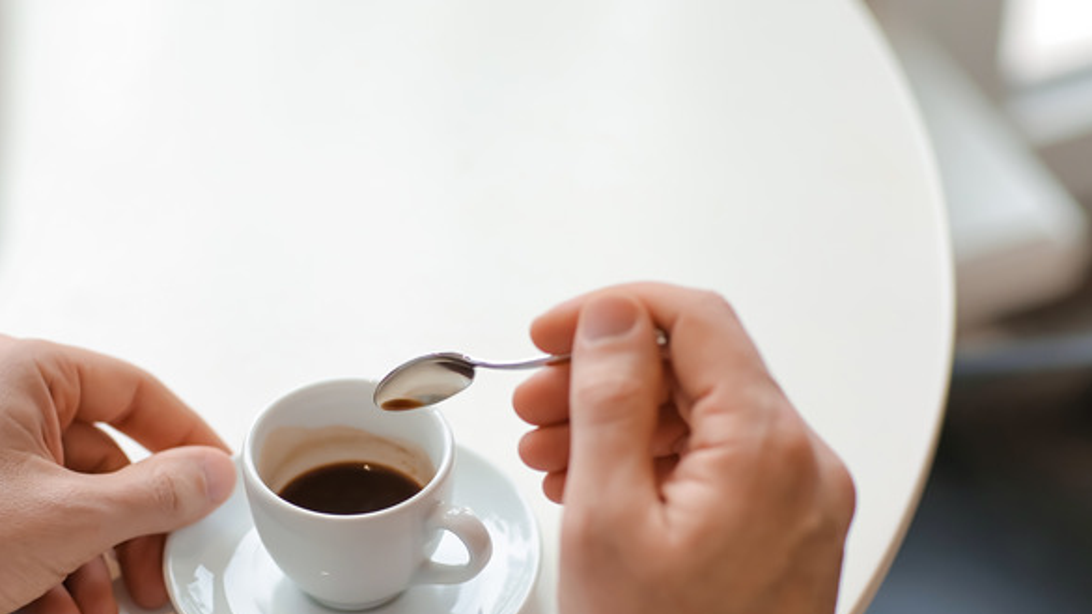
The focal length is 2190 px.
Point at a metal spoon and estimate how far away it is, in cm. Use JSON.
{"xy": [454, 377], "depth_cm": 72.3}
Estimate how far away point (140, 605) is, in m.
0.684
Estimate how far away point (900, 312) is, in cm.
77.7
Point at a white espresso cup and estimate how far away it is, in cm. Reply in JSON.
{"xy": [364, 534], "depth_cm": 64.2}
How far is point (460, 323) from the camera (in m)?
0.776
